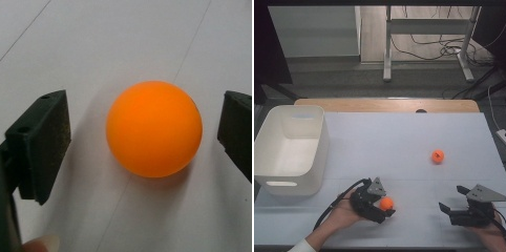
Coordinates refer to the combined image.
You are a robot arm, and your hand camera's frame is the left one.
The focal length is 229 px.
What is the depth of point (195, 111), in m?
0.087
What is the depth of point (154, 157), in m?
0.082
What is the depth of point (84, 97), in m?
0.123
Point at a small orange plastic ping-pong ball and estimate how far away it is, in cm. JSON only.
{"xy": [154, 128], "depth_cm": 8.0}
